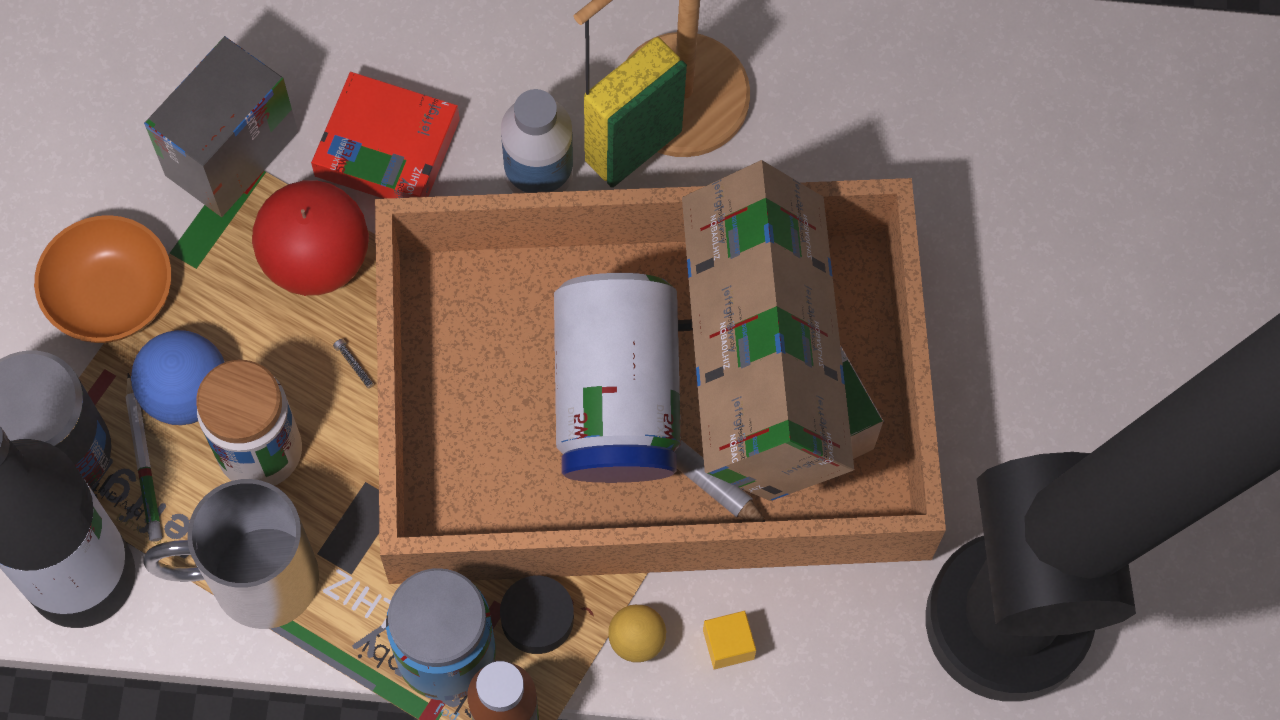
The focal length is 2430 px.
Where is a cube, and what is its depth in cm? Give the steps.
Location: (729, 640)
Opposite edges: (723, 616), (735, 663)
Span in pixels = √((735 − 723)² + (663 − 616)²) = 49 px
Physical span ≈ 3.3 cm
Distance = focal length × physical span / span in pixels = 2430 × 3.3 / 49 = 163.7 cm
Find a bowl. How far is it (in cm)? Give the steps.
Location: (102, 279)
Opposite edges: (34, 279), (170, 279)
Span in pixels = 170 − 34 = 136 px
Physical span ≈ 9.6 cm
Distance = focal length × physical span / span in pixels = 2430 × 9.6 / 136 = 171.5 cm
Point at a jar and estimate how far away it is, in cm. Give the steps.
Location: (248, 422)
Opposite edges: (207, 440), (289, 407)
Span in pixels = √((289 − 207)² + (440 − 407)²) = 88 px
Physical span ≈ 5.9 cm
Distance = focal length × physical span / span in pixels = 2430 × 5.9 / 88 = 162.9 cm
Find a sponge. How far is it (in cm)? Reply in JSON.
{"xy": [634, 111], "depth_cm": 167.9}
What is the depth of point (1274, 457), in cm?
125.4
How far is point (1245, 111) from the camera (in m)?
1.834
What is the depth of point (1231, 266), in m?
1.790
